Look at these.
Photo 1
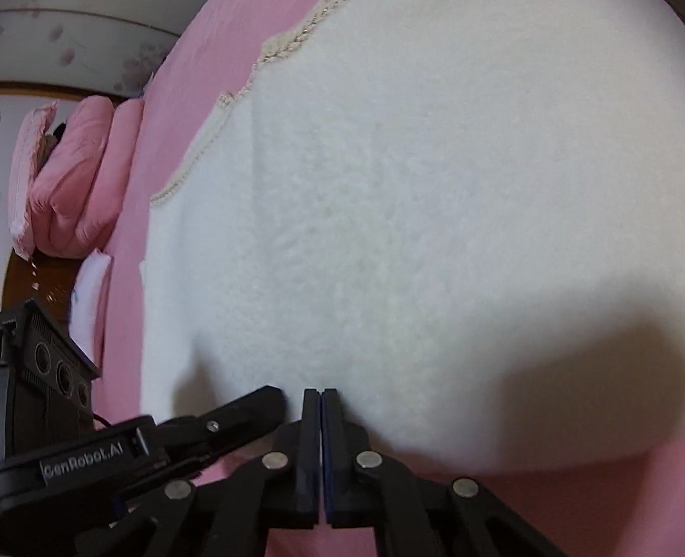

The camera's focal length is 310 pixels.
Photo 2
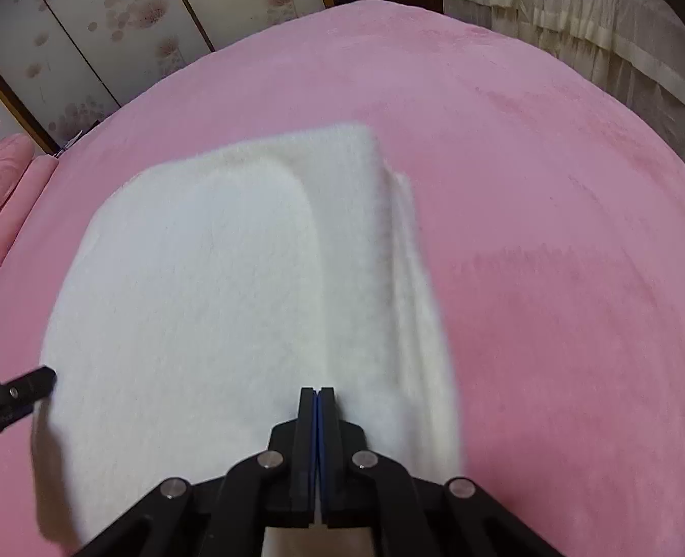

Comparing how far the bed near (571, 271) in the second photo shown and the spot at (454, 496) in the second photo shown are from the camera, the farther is the bed near (571, 271) in the second photo shown.
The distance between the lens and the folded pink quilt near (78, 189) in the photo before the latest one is 76 centimetres.
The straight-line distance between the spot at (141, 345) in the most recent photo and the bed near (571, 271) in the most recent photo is 28 centimetres.
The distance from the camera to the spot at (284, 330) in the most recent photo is 16 centimetres.
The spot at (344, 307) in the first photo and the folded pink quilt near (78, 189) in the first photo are 115 centimetres apart.
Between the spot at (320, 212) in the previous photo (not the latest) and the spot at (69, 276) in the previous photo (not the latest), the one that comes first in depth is the spot at (320, 212) in the previous photo (not the latest).
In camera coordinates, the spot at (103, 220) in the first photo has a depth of 86 centimetres.
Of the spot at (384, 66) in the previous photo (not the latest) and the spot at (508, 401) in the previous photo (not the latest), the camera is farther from the spot at (384, 66) in the previous photo (not the latest).
